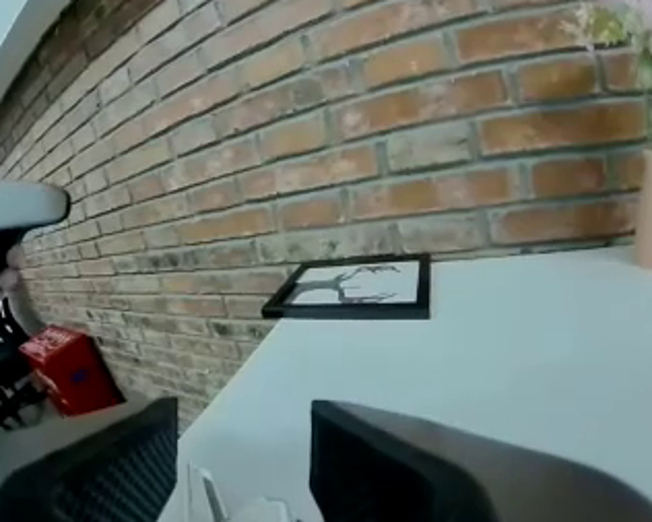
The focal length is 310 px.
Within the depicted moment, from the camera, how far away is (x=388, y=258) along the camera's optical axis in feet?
1.52

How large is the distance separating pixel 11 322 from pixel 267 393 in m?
1.66

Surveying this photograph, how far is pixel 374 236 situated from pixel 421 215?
0.07m

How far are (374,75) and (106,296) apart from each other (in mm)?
907

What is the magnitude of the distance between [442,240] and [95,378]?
1.22m

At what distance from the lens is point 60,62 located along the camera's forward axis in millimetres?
498

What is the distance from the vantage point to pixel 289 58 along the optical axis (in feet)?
1.29

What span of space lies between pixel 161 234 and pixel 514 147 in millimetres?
642

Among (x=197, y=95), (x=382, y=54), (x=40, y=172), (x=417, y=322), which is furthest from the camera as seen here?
(x=40, y=172)

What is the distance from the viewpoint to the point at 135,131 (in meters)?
0.52

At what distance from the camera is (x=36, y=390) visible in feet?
4.03

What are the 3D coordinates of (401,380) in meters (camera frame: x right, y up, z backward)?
(0.064, -0.098, -0.256)

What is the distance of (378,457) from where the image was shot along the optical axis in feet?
0.23

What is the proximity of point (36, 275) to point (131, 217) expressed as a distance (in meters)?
0.87

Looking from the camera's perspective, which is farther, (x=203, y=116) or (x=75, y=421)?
(x=203, y=116)

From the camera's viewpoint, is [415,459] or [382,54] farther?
[382,54]

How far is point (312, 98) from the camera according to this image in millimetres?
409

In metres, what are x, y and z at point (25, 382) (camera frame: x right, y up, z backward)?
(-1.694, -0.772, -1.216)

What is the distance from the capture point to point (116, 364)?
933 millimetres

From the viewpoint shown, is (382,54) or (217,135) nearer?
(382,54)

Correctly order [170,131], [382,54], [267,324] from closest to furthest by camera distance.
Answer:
1. [382,54]
2. [170,131]
3. [267,324]

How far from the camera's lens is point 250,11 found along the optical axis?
1.225 ft

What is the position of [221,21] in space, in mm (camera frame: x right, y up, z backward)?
(-144, 379, -389)
